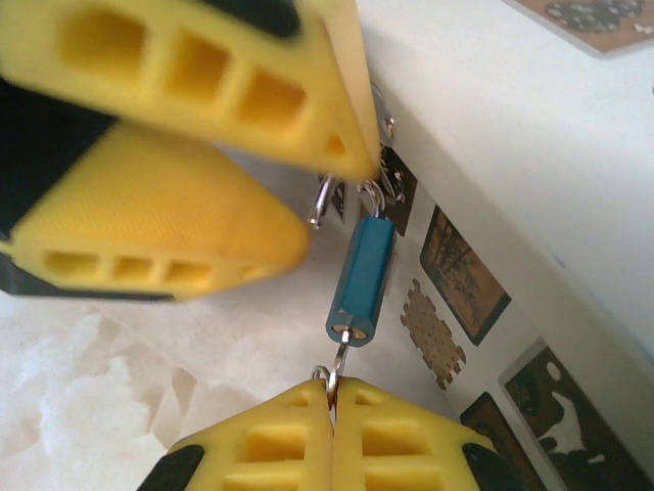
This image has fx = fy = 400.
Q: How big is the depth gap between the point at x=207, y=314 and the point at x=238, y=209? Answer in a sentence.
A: The distance from the camera to the point at x=207, y=314 minus the distance to the point at x=238, y=209 comes out to 57 mm.
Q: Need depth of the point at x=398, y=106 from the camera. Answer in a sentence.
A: The distance between the lens and the point at x=398, y=106 is 90 mm.
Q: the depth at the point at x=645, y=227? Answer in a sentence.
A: The point at x=645, y=227 appears at a camera distance of 61 mm.
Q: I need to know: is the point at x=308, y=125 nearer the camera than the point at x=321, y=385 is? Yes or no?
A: Yes
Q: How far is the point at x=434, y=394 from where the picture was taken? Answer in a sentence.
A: The range from the camera to the point at x=434, y=394 is 131 mm.
